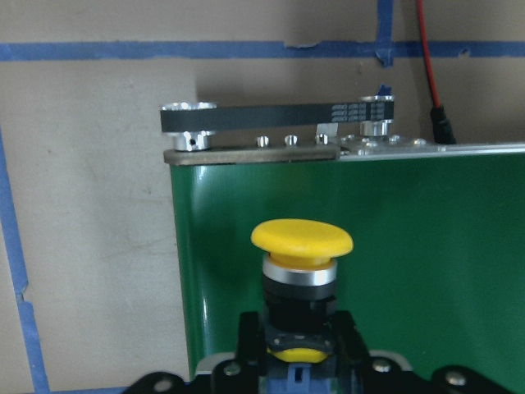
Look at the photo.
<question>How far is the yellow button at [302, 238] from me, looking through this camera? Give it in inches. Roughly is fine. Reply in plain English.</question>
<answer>The camera sees the yellow button at [302, 238] at a depth of 6 in.</answer>
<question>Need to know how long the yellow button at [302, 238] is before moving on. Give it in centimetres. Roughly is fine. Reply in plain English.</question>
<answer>Measured end to end, the yellow button at [302, 238] is approximately 4 cm.</answer>
